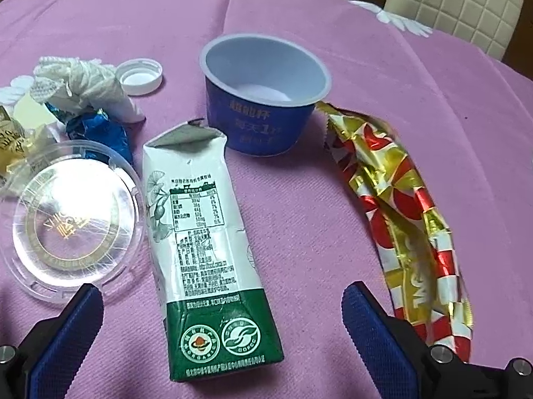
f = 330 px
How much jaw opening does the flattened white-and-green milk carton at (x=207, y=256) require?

3.7 cm

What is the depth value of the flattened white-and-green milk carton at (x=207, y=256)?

11.8 cm

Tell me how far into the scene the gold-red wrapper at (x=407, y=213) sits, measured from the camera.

15.4 cm

